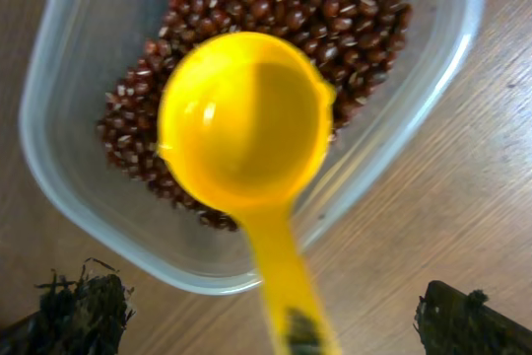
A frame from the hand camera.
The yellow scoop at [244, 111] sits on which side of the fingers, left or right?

left

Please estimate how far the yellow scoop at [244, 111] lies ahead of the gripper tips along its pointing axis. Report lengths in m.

0.053

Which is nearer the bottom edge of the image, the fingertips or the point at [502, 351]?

the point at [502, 351]

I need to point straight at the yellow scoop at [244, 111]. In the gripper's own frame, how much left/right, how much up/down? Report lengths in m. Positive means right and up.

-0.013, 0.042

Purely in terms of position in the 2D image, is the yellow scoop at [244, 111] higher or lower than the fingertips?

higher

